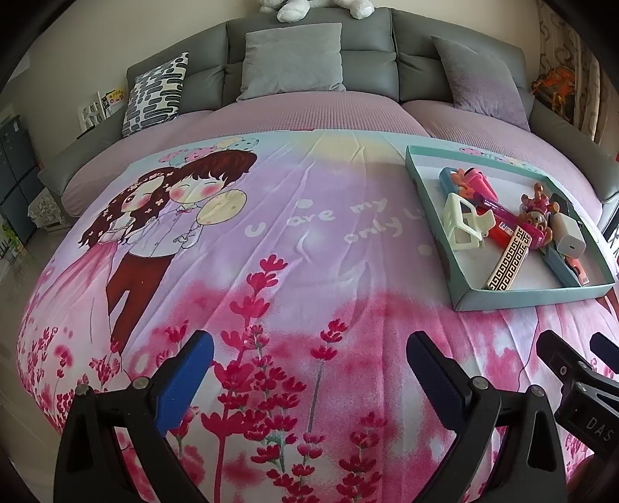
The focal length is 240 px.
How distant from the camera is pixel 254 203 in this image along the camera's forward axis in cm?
26.1

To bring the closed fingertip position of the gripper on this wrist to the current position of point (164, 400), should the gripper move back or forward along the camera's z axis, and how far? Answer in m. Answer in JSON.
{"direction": "back", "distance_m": 0.071}

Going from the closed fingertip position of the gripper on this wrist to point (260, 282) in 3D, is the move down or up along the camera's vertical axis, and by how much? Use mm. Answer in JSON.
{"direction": "up", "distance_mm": 22}

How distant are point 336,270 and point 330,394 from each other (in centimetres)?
9.7

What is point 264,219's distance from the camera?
240 millimetres

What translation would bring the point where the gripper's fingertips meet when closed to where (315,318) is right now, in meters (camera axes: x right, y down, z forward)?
(0.006, 0.002, 0.034)

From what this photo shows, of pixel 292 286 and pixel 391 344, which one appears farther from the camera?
pixel 292 286

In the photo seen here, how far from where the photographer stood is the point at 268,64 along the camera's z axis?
637 mm

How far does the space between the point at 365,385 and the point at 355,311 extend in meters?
0.055

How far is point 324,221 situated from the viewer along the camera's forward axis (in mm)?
230

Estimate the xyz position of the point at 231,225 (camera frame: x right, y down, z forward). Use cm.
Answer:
(-8.1, -4.3, 24.0)

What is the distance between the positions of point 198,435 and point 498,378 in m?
0.204

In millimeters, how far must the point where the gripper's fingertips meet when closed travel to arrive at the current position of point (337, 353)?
32

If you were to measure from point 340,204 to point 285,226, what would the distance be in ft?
0.212

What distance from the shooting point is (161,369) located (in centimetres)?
7.2

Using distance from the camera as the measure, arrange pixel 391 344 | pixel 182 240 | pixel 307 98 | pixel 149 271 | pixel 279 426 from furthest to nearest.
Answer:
pixel 307 98
pixel 182 240
pixel 149 271
pixel 391 344
pixel 279 426

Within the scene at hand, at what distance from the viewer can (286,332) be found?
159mm

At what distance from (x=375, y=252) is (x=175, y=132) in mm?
837

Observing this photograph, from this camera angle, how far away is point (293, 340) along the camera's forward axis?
0.154 metres

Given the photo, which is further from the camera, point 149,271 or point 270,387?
point 149,271

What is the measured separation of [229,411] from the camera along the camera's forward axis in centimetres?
12.2

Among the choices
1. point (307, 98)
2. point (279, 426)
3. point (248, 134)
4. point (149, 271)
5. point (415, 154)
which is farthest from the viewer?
point (307, 98)

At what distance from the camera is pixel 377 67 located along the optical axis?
2.273ft

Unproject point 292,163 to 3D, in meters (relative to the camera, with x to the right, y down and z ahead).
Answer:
(-0.022, -0.142, 0.308)

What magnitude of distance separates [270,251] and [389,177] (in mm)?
180

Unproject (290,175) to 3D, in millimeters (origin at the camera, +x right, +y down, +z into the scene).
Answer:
(-23, -116, 289)

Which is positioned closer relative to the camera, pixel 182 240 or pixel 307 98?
pixel 182 240
